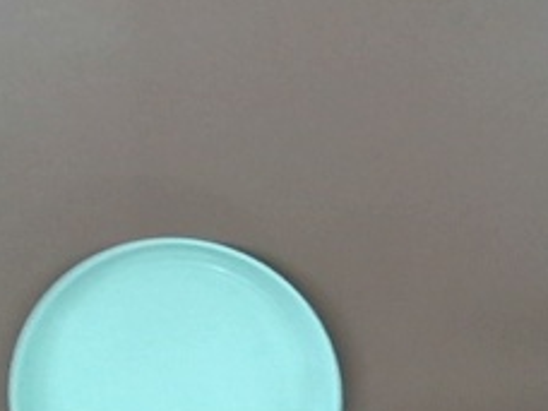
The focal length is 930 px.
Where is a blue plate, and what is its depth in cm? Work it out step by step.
Location: (176, 371)
Edges: (10, 396), (340, 396)
Span in the image = 340 - 10 = 330 px
True span ≈ 19.8 cm
Depth = focal length · true span / span in the image = 930 · 19.8 / 330 = 55.8 cm
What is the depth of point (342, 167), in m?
0.56
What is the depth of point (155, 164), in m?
0.57
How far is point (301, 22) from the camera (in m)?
0.55
